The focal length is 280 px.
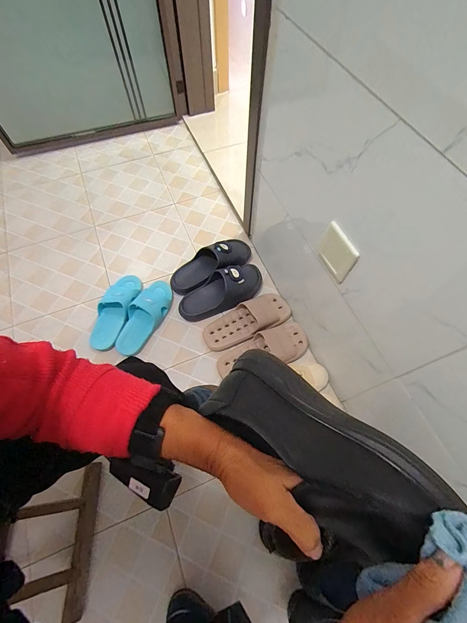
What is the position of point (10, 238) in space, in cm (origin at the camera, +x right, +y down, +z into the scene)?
(-84.9, -27.7, 107.2)

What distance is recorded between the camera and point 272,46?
1.674ft

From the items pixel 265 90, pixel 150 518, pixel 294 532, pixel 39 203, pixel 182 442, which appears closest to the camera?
pixel 294 532

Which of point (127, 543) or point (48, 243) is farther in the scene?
point (48, 243)

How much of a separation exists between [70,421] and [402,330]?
35.30 inches

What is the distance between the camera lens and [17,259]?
1001mm

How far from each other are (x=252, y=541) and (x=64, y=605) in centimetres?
38.3

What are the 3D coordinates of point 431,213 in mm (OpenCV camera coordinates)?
(582, -290, 830)

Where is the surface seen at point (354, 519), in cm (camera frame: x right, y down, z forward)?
(9.3, 16.0, 21.6)

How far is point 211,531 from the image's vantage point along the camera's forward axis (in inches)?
25.25

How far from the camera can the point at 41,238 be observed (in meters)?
1.068

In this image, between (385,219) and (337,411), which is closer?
(337,411)

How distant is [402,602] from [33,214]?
143.2 cm

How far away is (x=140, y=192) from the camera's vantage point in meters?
1.146

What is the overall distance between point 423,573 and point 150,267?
36.92 inches

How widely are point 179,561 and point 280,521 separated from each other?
61.0 cm

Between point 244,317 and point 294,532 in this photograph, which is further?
point 244,317

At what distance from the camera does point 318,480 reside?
216 millimetres

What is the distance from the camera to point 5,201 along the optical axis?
1173 mm

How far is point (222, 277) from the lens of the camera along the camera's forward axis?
2.760 ft

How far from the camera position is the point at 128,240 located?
101.7 centimetres

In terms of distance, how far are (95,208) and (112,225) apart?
0.123 m

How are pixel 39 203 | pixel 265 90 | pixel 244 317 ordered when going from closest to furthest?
1. pixel 265 90
2. pixel 244 317
3. pixel 39 203
